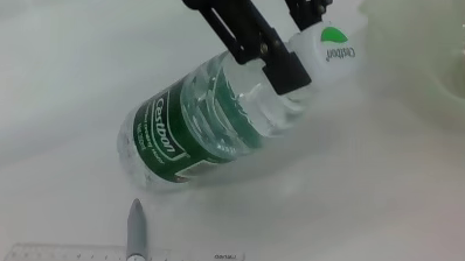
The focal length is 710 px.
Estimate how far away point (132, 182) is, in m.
0.49
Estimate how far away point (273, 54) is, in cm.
35.2
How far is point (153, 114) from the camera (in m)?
0.45
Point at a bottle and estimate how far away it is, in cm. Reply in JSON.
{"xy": [223, 112], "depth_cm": 39.2}
